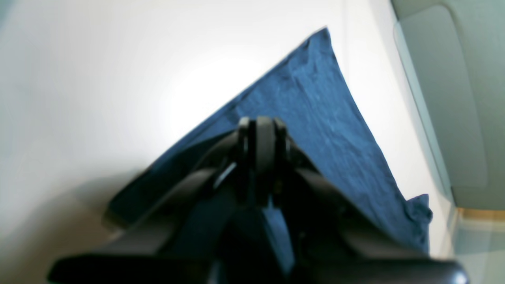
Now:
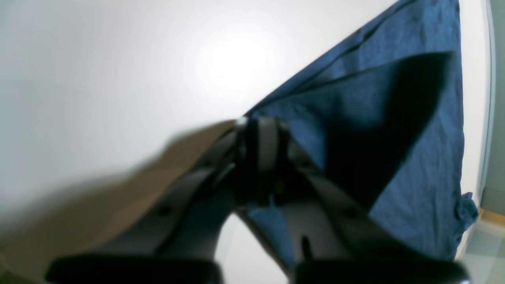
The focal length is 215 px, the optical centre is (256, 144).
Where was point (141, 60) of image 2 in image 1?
[68, 152]
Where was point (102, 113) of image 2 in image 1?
[45, 186]
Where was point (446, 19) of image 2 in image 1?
[323, 68]
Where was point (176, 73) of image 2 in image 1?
[93, 154]
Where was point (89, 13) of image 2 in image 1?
[35, 134]
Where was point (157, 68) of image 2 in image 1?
[79, 154]
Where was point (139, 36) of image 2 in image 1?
[66, 139]
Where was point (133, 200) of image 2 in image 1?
[68, 238]
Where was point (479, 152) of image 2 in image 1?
[421, 155]
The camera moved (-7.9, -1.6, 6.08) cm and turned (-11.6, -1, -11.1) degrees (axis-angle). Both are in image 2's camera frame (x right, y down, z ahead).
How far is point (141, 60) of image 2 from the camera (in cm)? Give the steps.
Match in image 1: (68, 152)
Lens distortion: small
Corrected for the turn = (68, 152) rotated by (11.6, 1, 11.1) degrees = (75, 72)
Parallax in x = 75 - 141 = -66 px
Pixels from centre = 75 - 256 = -181 px
Depth = (focal length × move right - pixels from centre × move ahead) / parallax = (215 × (-7.9) - (-181) × 6.08) / (-66) = (-1698.5 - (-1100.48)) / (-66) = -598.02 / (-66) = 9.1 cm
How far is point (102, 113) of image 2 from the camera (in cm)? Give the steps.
Match in image 1: (45, 186)
Lens distortion: small
Corrected for the turn = (45, 186) rotated by (11.6, 1, 11.1) degrees = (52, 102)
Parallax in x = 52 - 102 = -50 px
Pixels from centre = 52 - 256 = -204 px
Depth = (focal length × move right - pixels from centre × move ahead) / parallax = (215 × (-7.9) - (-204) × 6.08) / (-50) = (-1698.5 - (-1240.32)) / (-50) = -458.18 / (-50) = 9.2 cm
